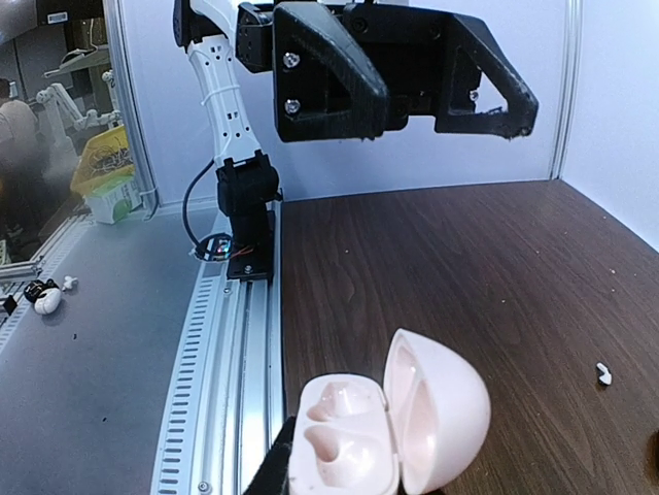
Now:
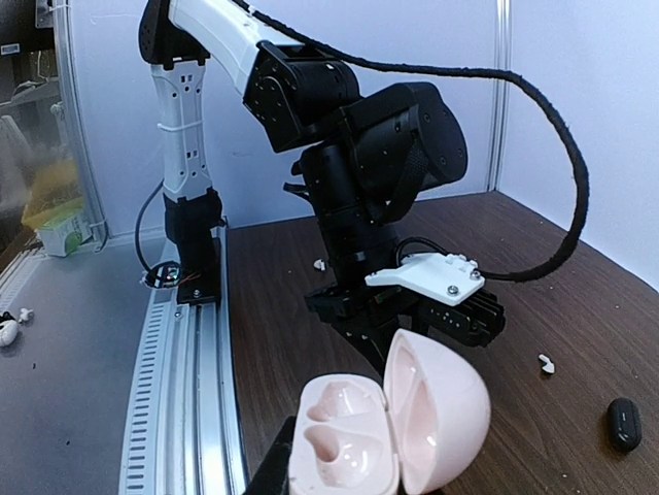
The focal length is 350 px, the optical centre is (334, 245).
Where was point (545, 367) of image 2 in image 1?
[602, 377]
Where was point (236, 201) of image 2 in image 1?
[293, 174]
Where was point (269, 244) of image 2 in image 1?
[326, 221]
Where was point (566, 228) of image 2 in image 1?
[629, 227]
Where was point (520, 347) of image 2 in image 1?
[579, 352]
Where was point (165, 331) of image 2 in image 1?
[212, 307]
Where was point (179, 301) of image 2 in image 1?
[229, 276]
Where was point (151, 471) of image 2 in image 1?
[189, 455]
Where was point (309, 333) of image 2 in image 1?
[364, 319]
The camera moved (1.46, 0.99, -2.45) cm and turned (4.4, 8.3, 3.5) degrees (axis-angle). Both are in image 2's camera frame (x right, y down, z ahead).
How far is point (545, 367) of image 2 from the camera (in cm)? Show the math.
Match in image 1: (602, 377)
Lens distortion: too large to triangulate
Estimated depth ≈ 34.4 cm
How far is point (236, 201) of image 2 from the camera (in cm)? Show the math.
Match in image 1: (293, 174)
Lens distortion: small
Without the rotation = (293, 174) rotated by (-4.4, -8.3, -3.5) degrees = (238, 204)
Shift in y = 204 − 201 = 3 px, too small to triangulate
Estimated depth ≈ 74.4 cm
